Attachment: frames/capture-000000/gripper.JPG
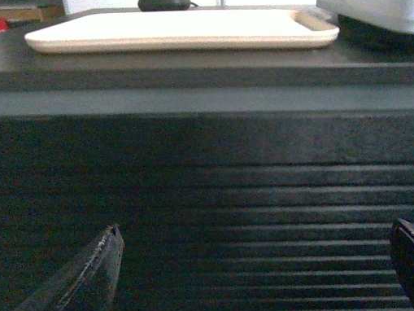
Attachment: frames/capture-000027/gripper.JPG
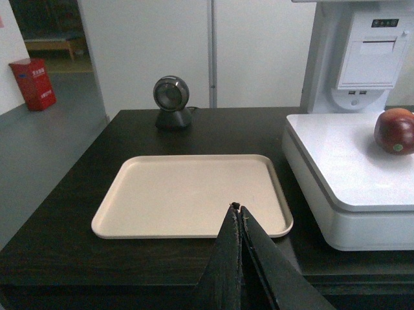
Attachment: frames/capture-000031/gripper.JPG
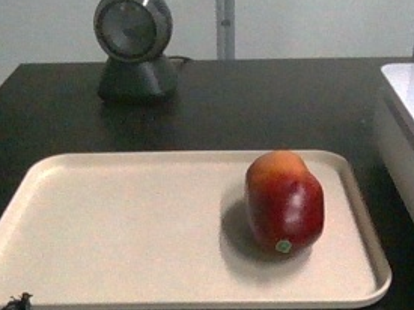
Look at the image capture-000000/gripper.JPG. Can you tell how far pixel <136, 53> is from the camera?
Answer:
31.0 cm
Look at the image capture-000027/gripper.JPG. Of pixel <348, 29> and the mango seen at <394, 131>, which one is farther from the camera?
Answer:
Pixel <348, 29>
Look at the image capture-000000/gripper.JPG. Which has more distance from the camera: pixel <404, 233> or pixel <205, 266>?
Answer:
Pixel <205, 266>
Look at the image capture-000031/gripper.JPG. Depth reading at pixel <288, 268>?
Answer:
44.7 cm
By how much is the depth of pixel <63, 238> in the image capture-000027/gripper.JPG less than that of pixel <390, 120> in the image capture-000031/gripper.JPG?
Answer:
14.6 cm
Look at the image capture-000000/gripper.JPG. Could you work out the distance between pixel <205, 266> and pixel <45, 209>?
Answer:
17.2 cm
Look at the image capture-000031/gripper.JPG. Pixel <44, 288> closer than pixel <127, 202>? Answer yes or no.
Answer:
Yes
